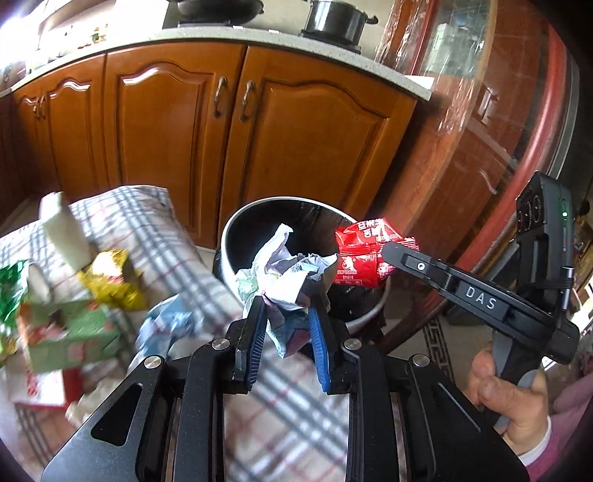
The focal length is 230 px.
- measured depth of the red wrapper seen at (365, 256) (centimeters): 20
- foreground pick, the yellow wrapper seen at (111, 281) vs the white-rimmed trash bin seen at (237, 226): yellow wrapper
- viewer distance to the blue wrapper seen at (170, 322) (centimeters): 14
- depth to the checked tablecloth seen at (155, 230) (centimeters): 24
